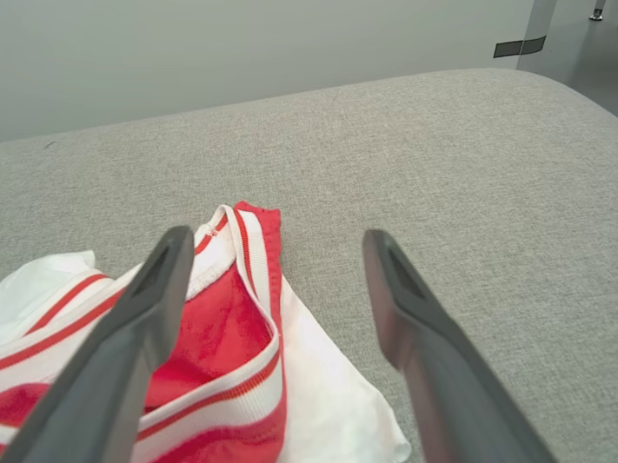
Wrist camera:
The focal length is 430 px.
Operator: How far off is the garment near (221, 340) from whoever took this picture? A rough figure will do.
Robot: 17 cm
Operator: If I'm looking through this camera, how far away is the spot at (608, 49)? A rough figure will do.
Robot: 139 cm
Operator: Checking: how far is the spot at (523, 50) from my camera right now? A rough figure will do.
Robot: 59 cm
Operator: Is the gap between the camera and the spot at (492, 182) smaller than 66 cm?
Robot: yep
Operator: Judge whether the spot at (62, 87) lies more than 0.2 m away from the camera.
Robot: yep
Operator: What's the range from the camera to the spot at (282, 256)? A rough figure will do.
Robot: 24 cm
